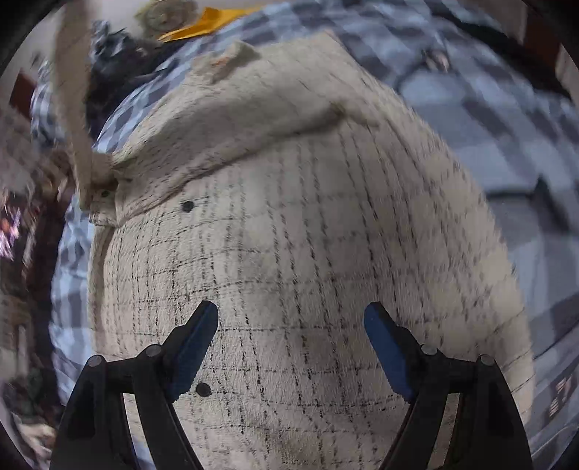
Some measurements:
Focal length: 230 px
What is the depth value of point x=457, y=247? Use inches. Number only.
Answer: 5.8
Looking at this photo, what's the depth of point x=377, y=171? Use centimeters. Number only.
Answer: 19.3
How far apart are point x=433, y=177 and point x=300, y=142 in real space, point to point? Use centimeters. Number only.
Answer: 13.6
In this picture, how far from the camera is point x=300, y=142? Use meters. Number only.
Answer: 0.223
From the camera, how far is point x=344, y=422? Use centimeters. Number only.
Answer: 12.8
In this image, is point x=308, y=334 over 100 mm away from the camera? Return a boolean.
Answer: true
